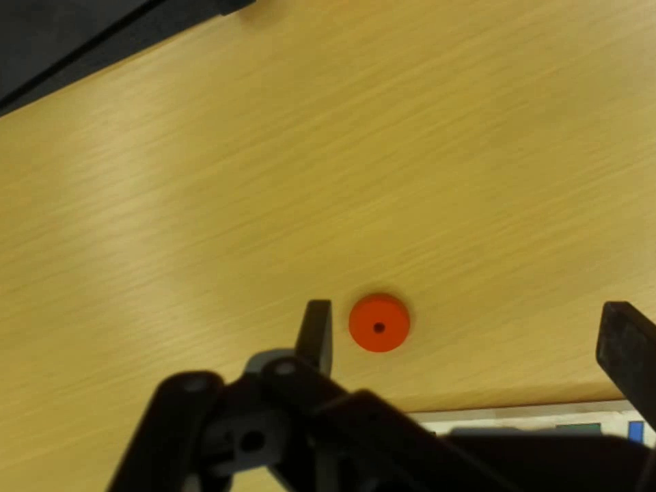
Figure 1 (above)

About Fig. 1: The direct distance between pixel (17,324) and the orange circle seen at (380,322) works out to 23cm.
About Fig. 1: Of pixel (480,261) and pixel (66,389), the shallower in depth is pixel (480,261).
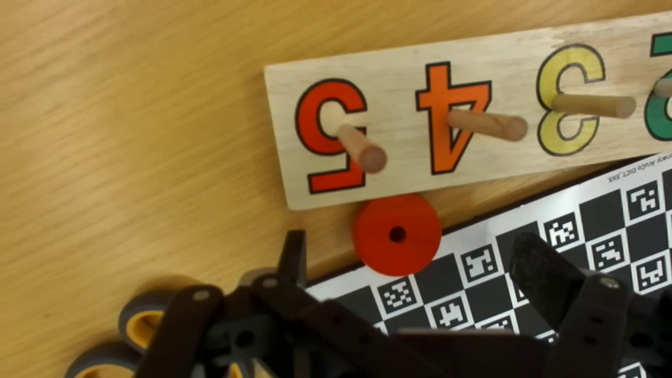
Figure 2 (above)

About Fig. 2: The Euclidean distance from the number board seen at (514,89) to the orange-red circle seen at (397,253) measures 8cm.
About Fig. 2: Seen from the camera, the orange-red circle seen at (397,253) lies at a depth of 16cm.
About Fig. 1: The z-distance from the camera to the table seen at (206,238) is 30cm.
